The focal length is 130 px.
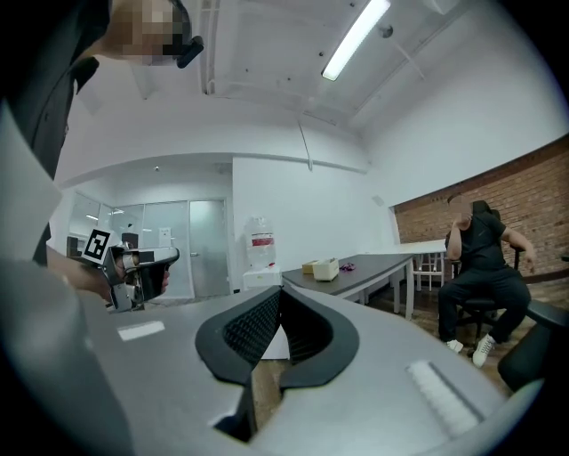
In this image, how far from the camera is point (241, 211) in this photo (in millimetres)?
1385

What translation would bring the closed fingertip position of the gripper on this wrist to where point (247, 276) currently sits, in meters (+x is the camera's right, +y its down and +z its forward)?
(-0.291, 0.361, 0.905)

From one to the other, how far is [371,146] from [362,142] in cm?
26.1

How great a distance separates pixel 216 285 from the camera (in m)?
2.83

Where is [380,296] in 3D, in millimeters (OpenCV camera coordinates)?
(1530, 1152, 1748)

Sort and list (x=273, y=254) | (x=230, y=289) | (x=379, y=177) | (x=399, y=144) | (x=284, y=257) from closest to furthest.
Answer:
1. (x=273, y=254)
2. (x=284, y=257)
3. (x=399, y=144)
4. (x=379, y=177)
5. (x=230, y=289)

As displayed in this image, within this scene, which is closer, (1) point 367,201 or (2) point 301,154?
(2) point 301,154

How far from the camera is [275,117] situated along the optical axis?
1737 millimetres

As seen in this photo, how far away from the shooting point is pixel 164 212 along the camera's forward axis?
2.66 metres

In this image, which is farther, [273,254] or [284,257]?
[284,257]

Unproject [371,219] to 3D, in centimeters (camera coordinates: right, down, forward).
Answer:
(143.7, -8.4, 201.7)

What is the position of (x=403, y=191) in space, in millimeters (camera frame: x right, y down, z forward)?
(1906, -526, 1724)

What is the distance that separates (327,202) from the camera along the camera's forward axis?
177.2cm

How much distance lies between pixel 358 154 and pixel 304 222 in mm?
1829

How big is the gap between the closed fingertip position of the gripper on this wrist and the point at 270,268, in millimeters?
1043

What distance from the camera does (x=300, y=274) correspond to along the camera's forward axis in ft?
3.90

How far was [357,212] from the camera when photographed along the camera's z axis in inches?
76.16

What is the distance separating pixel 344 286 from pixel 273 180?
4.384ft

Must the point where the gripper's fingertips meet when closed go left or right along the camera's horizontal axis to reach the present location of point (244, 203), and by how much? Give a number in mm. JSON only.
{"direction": "left", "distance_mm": 426}

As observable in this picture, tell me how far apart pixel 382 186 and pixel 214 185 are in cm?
376.3

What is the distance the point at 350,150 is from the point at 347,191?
34.56 inches

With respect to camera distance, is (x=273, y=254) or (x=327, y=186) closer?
(x=273, y=254)

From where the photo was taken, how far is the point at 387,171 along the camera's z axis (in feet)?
6.35

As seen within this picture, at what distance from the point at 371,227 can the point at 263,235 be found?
181.4cm

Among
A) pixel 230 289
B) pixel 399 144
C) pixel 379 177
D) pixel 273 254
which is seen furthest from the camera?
pixel 230 289

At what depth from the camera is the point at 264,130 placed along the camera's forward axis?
5.339ft

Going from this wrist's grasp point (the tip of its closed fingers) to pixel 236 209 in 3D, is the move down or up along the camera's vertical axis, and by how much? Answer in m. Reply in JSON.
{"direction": "up", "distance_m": 0.210}
